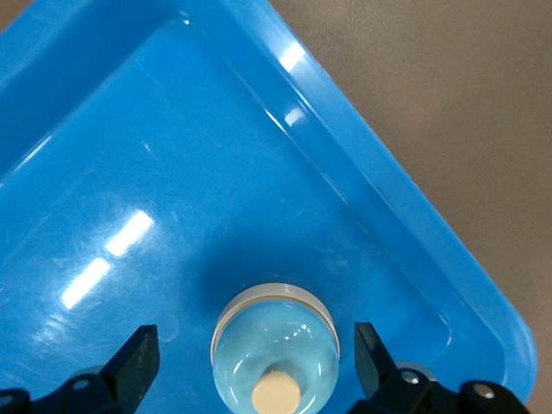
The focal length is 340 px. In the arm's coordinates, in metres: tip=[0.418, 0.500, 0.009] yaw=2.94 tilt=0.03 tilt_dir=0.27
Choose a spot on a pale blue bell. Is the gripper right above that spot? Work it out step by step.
Pale blue bell: pixel (273, 344)
Spot straight below the gripper: (255, 329)
Gap right in the image: about 0.010 m
Gap up in the image: about 0.003 m
Image right, in the arm's axes = (cos(yaw), sin(yaw)) = (cos(2.94), sin(2.94)) = (-0.980, 0.200)
Image up, in the arm's axes = (-sin(yaw), cos(yaw)) = (-0.200, -0.980)
Move = gap right * image right + gap up * image up = 0.010 * (-0.980, 0.200) + 0.003 * (-0.200, -0.980) = (-0.010, -0.001) m
New position = tip + move = (0.418, 0.500) + (-0.010, -0.001) = (0.408, 0.499) m
Length of the move = sqrt((-0.010)^2 + (-0.001)^2) = 0.010 m
Lined up (within 0.02 m)? 0.010 < 0.02, so yes
